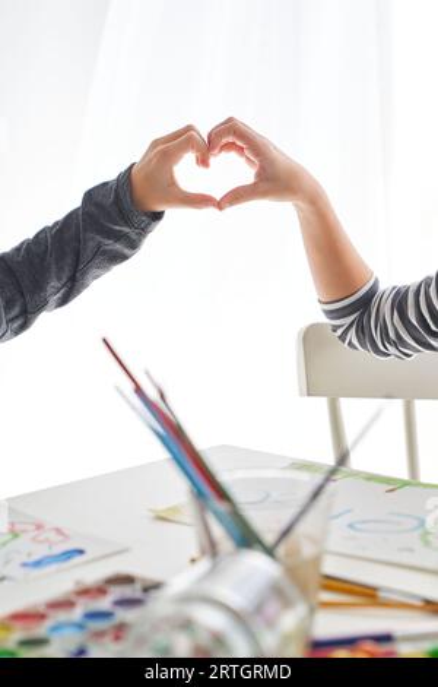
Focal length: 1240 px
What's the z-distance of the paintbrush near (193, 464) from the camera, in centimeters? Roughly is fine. 74 centimeters
